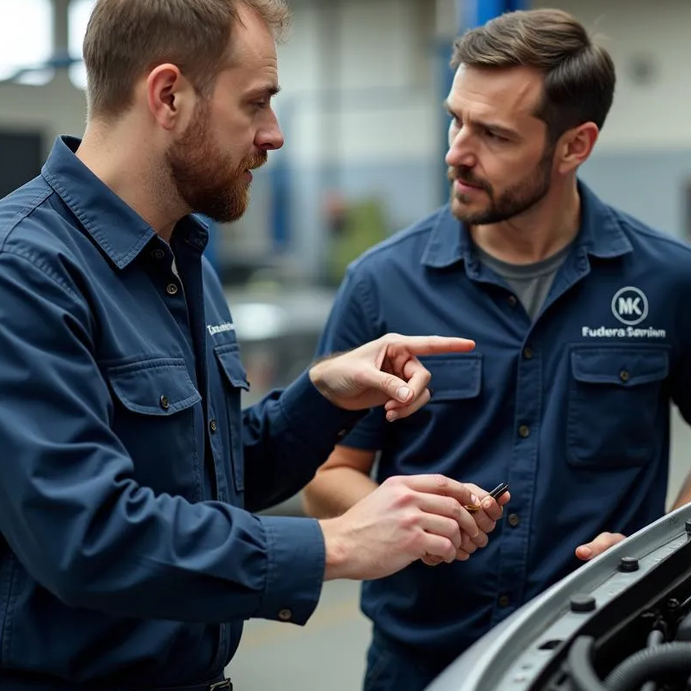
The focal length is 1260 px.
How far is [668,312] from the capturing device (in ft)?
8.01

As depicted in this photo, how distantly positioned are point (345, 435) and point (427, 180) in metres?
15.6

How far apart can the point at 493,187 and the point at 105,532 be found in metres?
1.17

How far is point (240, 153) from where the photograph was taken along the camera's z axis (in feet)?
6.05

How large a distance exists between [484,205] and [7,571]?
117 cm

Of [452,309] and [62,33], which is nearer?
[452,309]

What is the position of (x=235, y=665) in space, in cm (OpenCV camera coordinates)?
(-44, 128, 506)

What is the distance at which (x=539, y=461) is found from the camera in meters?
2.34

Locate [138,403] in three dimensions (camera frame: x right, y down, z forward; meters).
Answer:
(-0.29, 0.08, 1.73)

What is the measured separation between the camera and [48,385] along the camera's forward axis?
1.57 meters

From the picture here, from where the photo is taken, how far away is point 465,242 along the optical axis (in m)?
2.48

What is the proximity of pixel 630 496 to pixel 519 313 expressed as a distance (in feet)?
1.33

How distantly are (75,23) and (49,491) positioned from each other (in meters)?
16.3

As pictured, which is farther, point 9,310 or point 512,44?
point 512,44

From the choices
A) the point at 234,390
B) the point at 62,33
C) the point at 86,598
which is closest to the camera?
the point at 86,598

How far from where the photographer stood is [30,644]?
1.67 m

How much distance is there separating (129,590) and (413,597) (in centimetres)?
90

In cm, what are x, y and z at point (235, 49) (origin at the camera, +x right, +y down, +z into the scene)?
(-16, -43, 181)

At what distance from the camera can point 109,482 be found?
1.54 metres

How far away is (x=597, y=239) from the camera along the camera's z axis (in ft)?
8.13

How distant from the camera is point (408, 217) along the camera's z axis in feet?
59.1

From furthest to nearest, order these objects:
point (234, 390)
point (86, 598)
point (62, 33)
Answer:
point (62, 33) > point (234, 390) > point (86, 598)
